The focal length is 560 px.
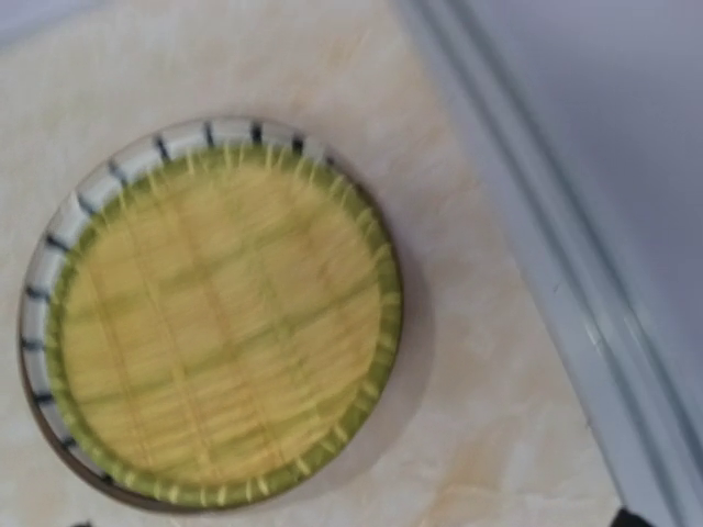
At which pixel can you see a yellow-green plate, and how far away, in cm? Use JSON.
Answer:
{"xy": [220, 329], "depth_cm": 26.6}

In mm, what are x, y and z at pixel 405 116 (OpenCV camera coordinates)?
(36, -90, 336)

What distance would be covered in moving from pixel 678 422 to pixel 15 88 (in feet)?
1.638

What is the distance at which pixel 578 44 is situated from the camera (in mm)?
347

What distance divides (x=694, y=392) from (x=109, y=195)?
1.085ft

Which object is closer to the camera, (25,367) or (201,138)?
(25,367)

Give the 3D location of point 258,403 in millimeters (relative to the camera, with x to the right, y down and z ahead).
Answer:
(-39, 63, 247)

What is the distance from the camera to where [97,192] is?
1.007 feet

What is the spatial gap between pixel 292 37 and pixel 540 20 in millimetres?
174

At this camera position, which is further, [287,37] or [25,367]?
[287,37]

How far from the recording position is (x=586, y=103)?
331 millimetres

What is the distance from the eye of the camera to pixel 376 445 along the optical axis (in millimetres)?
267

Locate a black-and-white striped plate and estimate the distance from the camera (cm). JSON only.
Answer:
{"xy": [93, 203], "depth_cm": 30.6}

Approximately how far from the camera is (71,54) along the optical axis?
39.3 cm

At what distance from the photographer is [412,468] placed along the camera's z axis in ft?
0.858

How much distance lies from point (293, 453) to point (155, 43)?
311mm

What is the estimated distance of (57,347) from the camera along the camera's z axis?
0.258 metres

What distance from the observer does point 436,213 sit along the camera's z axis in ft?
1.016

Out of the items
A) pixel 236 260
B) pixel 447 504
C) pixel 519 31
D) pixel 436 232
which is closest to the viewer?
pixel 447 504
